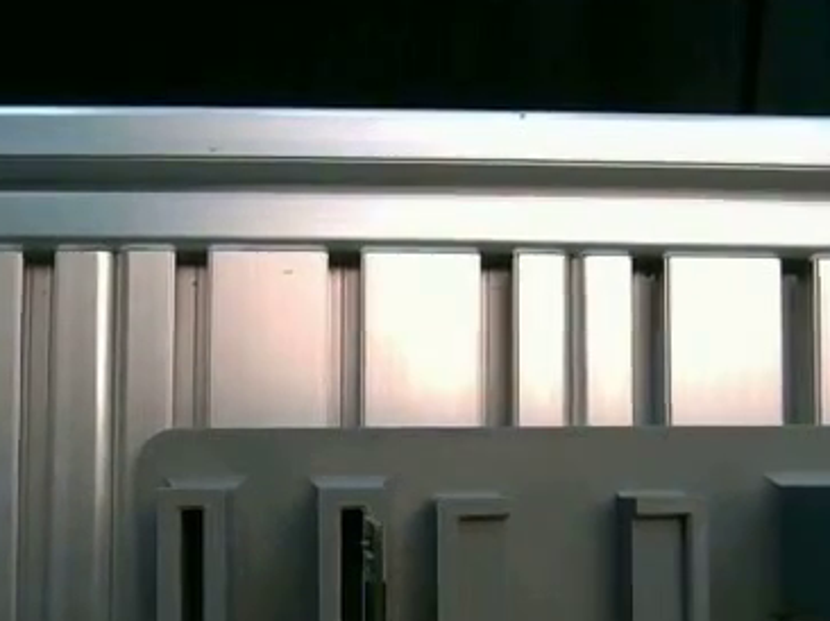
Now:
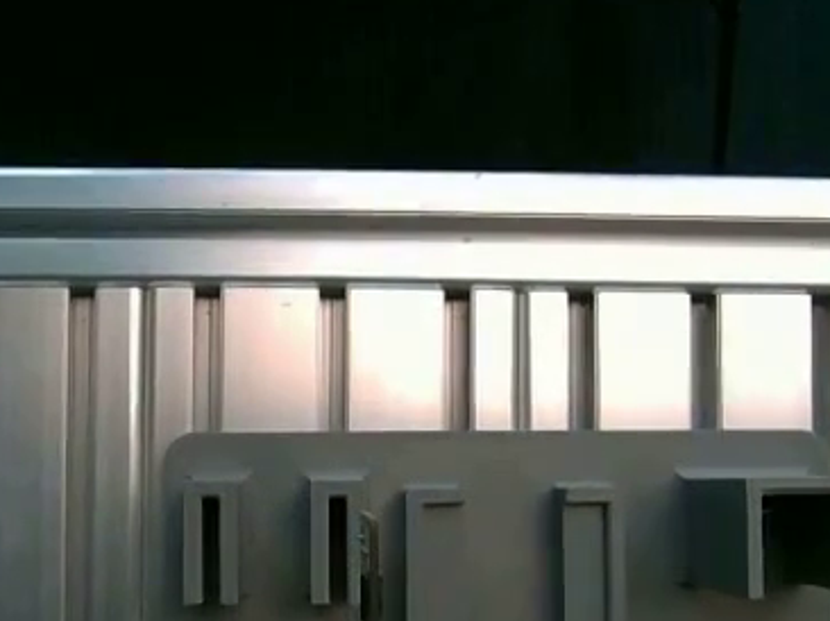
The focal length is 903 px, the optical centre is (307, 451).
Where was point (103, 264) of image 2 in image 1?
[64, 222]
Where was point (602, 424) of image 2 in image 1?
[673, 419]
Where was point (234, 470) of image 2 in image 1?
[223, 475]
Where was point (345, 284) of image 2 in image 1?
[360, 247]
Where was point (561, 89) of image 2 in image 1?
[578, 76]
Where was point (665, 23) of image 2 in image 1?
[687, 7]
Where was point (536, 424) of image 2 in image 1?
[593, 419]
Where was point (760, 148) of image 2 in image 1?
hidden
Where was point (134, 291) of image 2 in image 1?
[102, 255]
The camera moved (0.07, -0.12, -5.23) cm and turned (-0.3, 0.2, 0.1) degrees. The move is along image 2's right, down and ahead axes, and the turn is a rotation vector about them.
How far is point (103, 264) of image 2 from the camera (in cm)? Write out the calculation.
Same point in image 1: (64, 222)
Lens distortion: small
With the camera's turn undone = (64, 222) rotated by (0.3, -0.2, -0.1) degrees = (60, 217)
Shift in y = 217 - 264 = -47 px
Pixels from centre = 217 - 451 = -234 px
Depth = (focal length * move down - pixels from centre * move ahead) / shift = (903 * (-0.12) - (-234) * (-5.23)) / (-47) = (-108.36 - 1223.82) / (-47) = -1332.18 / (-47) = 28.3 cm
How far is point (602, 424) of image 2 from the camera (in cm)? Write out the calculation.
Same point in image 1: (673, 419)
Lens distortion: small
With the camera's turn undone = (673, 419) rotated by (0.3, -0.2, -0.1) degrees = (669, 414)
Shift in x = 669 - 602 = 67 px
Pixels from centre = 669 - 307 = 362 px
Depth = (focal length * move right - pixels from centre * move ahead) / shift = (903 * 0.07 - 362 * (-5.23)) / 67 = (63.21 - (-1893.26)) / 67 = 1956.47 / 67 = 29.2 cm
